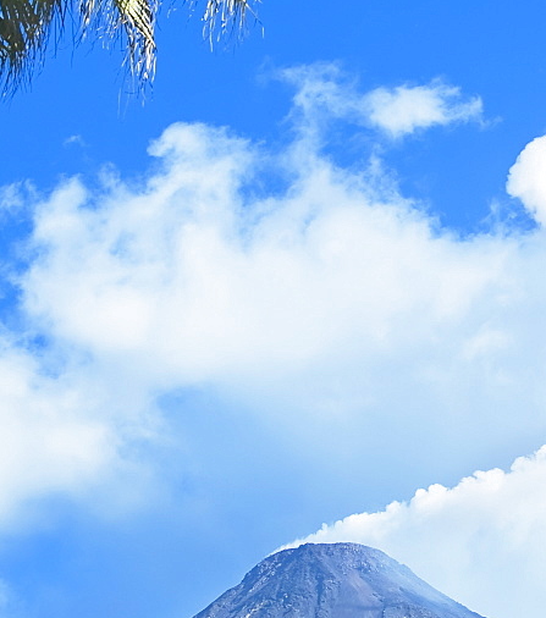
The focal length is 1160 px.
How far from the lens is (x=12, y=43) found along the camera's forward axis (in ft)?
24.3

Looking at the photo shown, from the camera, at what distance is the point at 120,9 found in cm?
700

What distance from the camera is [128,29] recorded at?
7043 mm

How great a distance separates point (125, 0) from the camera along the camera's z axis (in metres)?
6.98
